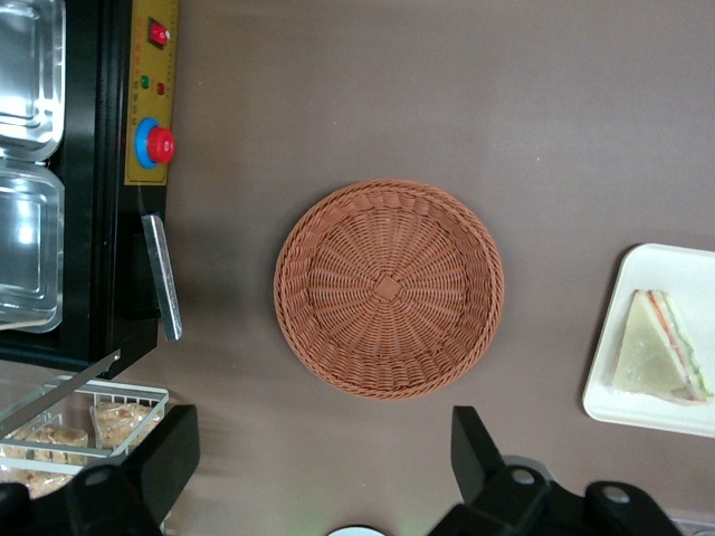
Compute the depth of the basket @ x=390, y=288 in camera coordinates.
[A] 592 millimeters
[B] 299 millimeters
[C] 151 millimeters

A

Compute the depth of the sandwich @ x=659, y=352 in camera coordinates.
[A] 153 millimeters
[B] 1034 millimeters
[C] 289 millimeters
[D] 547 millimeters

D

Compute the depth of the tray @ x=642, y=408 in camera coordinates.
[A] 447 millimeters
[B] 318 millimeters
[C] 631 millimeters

C

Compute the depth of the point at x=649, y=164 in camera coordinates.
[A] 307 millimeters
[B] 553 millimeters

B

